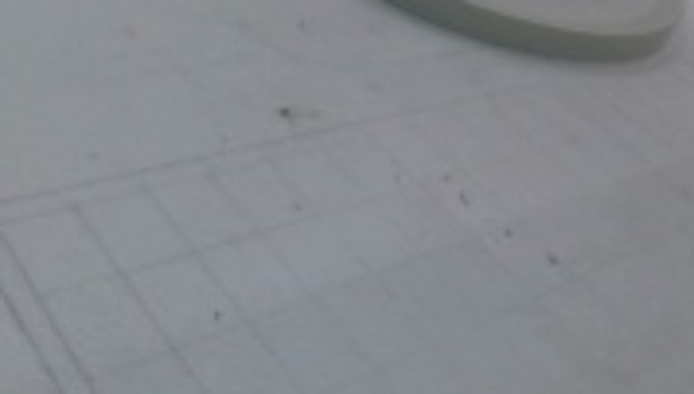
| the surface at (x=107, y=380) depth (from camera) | 163 millimetres. |
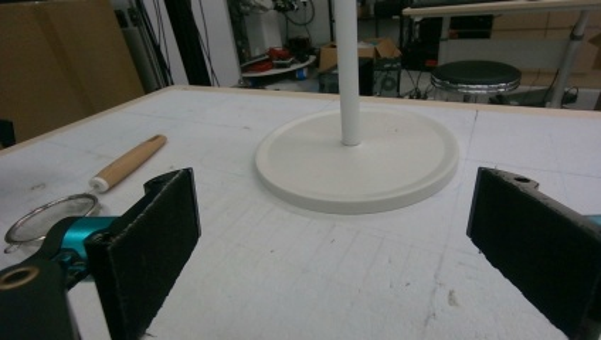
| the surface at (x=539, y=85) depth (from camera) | 1548 millimetres. |
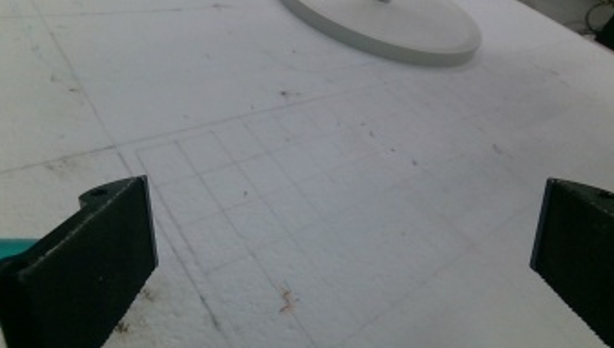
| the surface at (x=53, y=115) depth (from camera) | 182 millimetres. |
